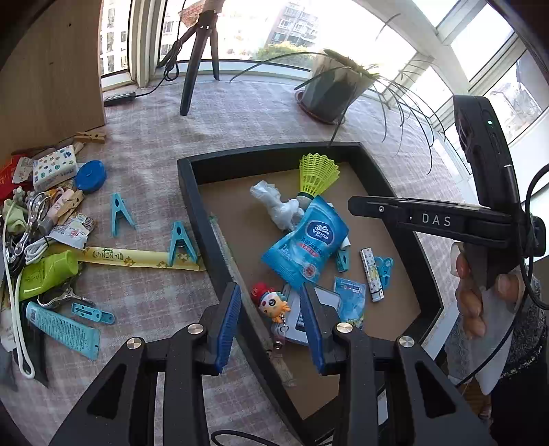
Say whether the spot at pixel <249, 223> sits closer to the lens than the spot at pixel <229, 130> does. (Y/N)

Y

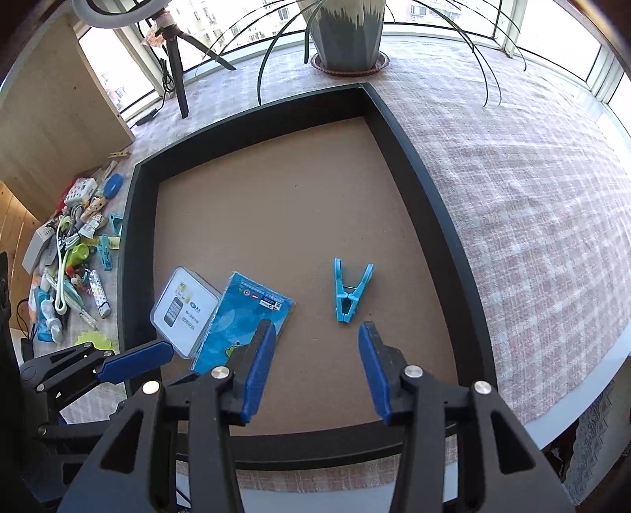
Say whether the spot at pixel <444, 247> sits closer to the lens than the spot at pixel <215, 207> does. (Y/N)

Y

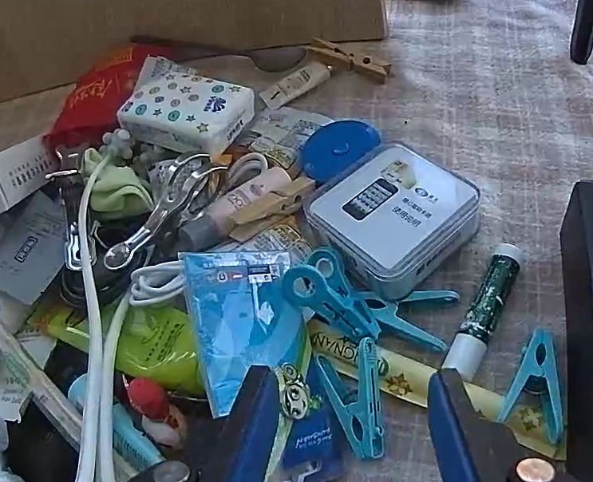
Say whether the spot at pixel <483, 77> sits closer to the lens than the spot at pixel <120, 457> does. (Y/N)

N

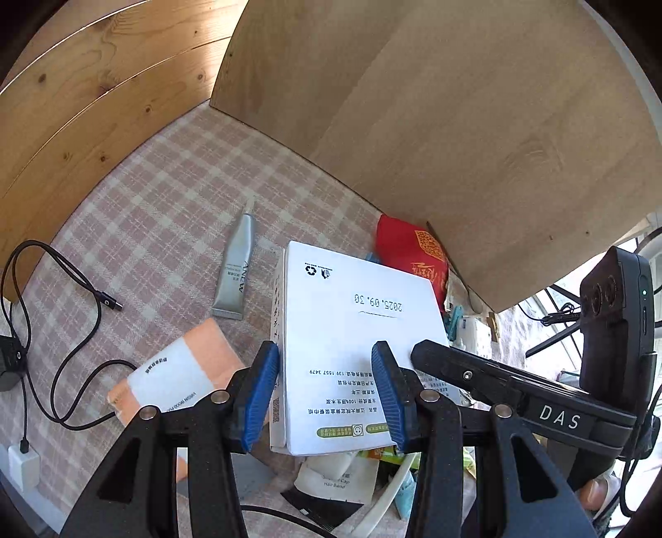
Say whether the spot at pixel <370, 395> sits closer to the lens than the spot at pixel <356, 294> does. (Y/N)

Y

